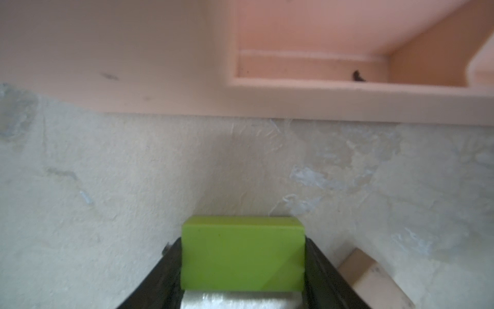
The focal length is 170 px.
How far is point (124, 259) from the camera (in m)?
0.10
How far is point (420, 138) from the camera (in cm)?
10.5
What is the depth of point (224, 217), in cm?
9.5
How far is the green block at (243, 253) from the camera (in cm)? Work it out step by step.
Real size ≈ 5.9 cm
Edges: (182, 253), (304, 254)
Apparent size = √((304 − 182)² + (254 − 253)²) = 122 px
Distance = focal length × real size / apparent size = 170 × 5.9 / 122 = 8.2 cm
